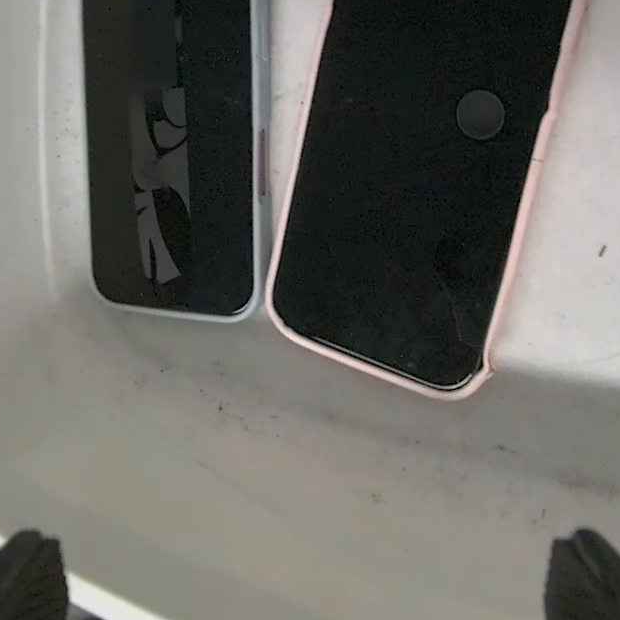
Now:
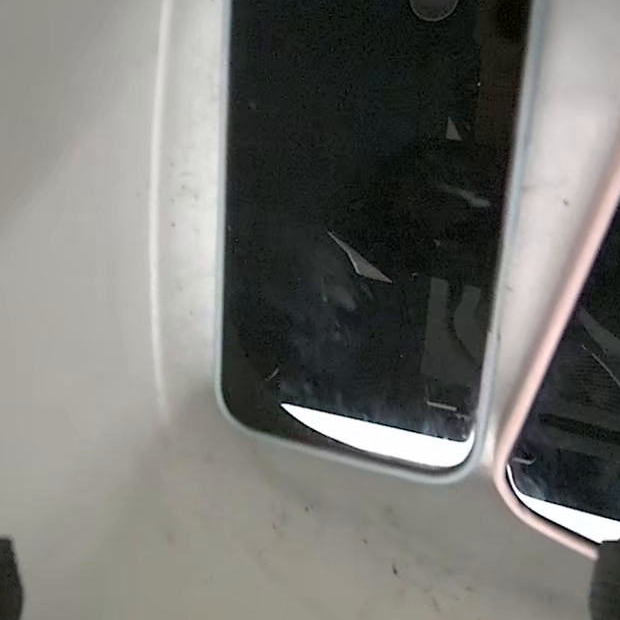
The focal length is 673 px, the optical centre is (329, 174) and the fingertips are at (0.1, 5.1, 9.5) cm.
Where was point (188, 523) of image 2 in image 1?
[67, 373]
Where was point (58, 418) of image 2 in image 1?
out of view
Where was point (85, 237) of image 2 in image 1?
out of view
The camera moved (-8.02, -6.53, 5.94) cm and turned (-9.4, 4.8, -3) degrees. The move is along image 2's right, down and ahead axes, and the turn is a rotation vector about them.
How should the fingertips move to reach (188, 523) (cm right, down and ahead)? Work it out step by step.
Same point in image 1: (67, 373)
Lens distortion: small
Corrected for the turn = (67, 373) rotated by (9.4, -4.8, 3) degrees = (2, 247)
Parallax in y = 247 − 523 = -276 px
Pixels from centre = 247 − 174 = 73 px
Depth = (focal length × move down − pixels from centre × move ahead) / parallax = (673 × (-6.53) − 73 × 5.94) / (-276) = (-4394.69 − 433.62) / (-276) = -4828.31 / (-276) = 17.5 cm
Right of the camera ≈ -3.7 cm
Down from the camera ≈ 8.5 cm
From the fingertips = (right, down, depth) − fingertips = (-3.7, 8.5, 17.5) − (0.1, 5.1, 9.5) = (-3.8, 3.4, 8.0) cm
If I closed now, would that point be between the fingertips? no
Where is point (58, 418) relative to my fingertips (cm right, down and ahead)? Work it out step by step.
Same point in image 1: out of view, so can't triangulate
Depth by eye ≈ 15.8 cm
Right of the camera ≈ -6.4 cm
Down from the camera ≈ 5.3 cm
From the fingertips = (right, down, depth) − fingertips = (-6.4, 5.3, 15.8) − (0.1, 5.1, 9.5) = (-6.5, 0.2, 6.3) cm
If I closed now, would that point be between the fingertips? no
